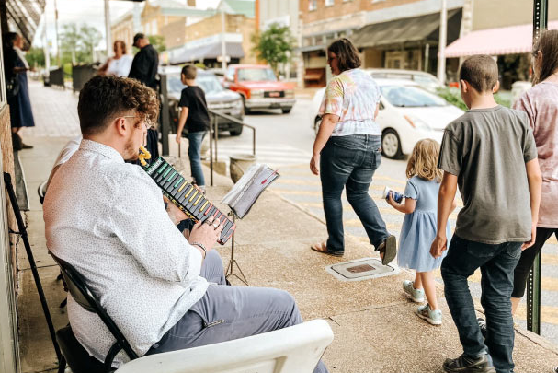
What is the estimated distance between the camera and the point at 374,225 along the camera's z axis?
15.3 feet

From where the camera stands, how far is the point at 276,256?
5.08 m

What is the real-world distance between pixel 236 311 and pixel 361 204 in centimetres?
263

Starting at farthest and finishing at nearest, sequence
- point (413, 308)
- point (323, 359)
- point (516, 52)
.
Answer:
1. point (516, 52)
2. point (413, 308)
3. point (323, 359)

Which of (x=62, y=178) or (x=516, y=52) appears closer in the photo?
(x=62, y=178)

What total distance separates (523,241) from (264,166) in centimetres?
172

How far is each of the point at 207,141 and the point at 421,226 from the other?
838 cm

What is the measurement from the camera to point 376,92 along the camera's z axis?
465 cm

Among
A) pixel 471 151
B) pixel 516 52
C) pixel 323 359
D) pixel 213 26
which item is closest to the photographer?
pixel 471 151

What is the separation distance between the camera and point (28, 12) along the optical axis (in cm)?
1843

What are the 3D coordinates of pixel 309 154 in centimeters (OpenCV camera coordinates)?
(64, -68, 1171)

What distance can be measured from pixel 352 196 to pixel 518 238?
210 centimetres

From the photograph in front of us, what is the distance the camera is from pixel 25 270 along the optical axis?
467cm

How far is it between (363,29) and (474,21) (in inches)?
319

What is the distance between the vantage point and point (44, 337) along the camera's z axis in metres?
3.57

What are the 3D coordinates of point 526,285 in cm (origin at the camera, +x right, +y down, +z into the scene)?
(163, 65, 367)

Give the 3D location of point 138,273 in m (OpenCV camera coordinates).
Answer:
(-0.50, 0.31, 2.02)

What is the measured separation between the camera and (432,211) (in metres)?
3.82

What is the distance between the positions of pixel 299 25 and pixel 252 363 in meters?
38.4

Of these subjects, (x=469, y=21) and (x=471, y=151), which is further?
(x=469, y=21)

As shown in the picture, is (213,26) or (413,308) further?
(213,26)

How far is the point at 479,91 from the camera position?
9.13 ft

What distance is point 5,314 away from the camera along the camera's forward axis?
2.14 m
